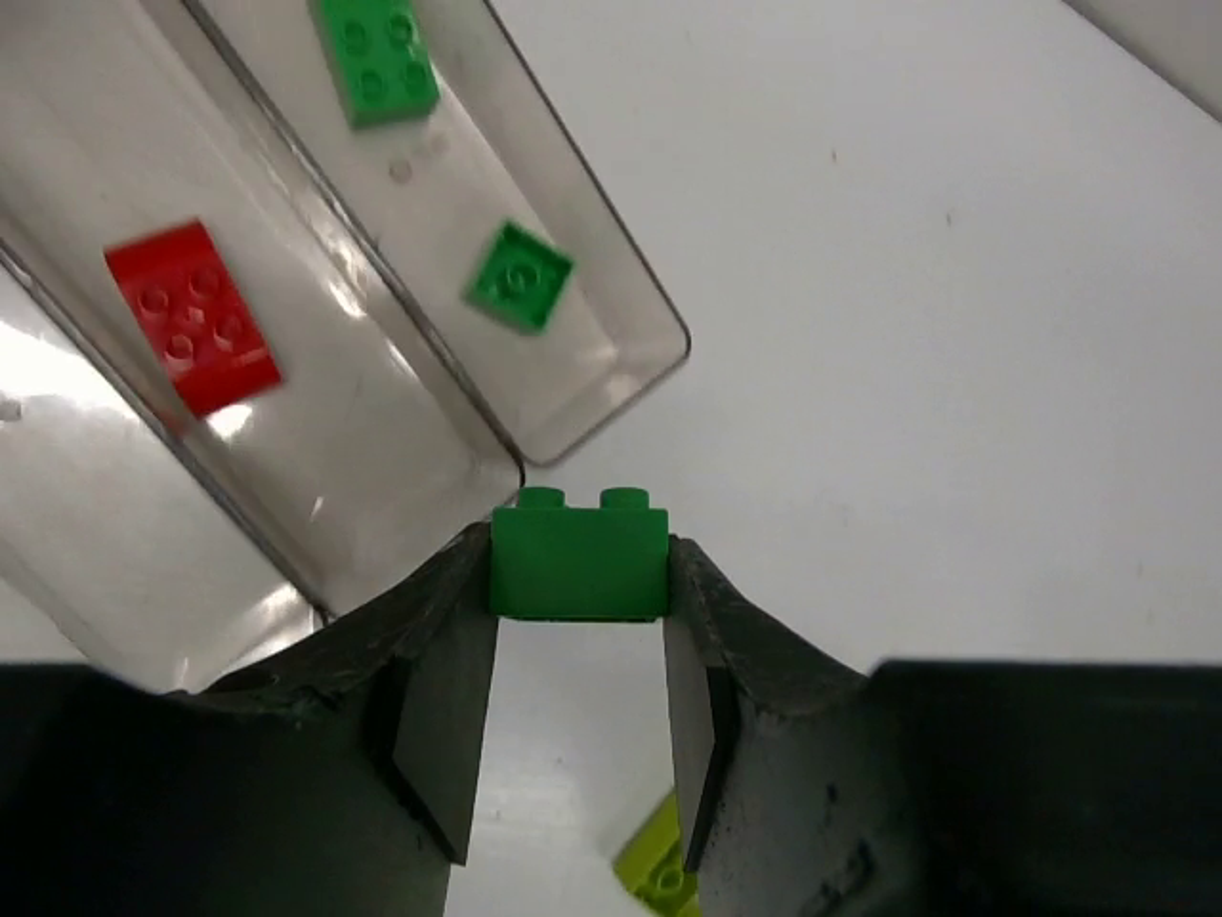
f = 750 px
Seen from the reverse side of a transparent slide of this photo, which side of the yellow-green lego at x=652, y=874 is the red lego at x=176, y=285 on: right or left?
right
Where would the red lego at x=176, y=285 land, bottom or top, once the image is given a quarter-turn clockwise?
top
